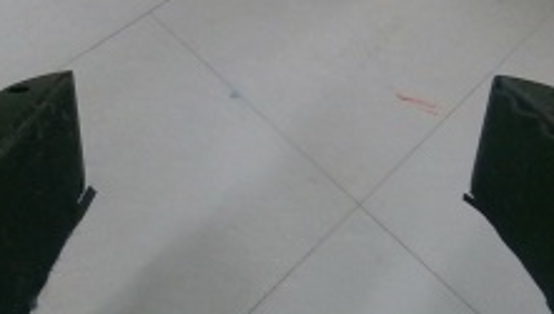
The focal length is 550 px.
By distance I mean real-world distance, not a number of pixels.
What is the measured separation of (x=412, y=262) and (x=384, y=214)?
1.5cm

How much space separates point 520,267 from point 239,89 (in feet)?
0.316

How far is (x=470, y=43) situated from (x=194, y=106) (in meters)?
0.098

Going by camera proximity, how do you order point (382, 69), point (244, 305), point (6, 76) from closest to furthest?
point (244, 305) < point (6, 76) < point (382, 69)

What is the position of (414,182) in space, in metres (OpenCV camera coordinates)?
(0.040, 0.007, 0.164)

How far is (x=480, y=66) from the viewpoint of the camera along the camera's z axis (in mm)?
187

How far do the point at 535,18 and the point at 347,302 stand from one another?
0.127 metres

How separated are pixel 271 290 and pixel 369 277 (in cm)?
2.7

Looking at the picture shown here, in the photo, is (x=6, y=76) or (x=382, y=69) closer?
(x=6, y=76)

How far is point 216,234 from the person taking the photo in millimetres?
148

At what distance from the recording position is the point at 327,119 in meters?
0.170

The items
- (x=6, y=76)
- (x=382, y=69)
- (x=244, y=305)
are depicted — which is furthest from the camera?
(x=382, y=69)

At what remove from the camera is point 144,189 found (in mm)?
151

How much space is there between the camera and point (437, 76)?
18.3 centimetres

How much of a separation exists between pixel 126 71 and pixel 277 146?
0.053 meters

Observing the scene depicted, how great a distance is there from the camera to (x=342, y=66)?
181 mm

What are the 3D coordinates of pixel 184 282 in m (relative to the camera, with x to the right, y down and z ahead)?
(-0.024, 0.033, 0.140)

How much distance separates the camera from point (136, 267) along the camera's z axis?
0.460 feet

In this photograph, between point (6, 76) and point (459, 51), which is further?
point (459, 51)

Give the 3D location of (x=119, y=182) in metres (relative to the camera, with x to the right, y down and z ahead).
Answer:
(-0.045, 0.007, 0.151)

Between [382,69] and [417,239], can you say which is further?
[382,69]

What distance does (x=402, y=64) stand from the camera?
18.4 cm

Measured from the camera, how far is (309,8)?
0.625 feet
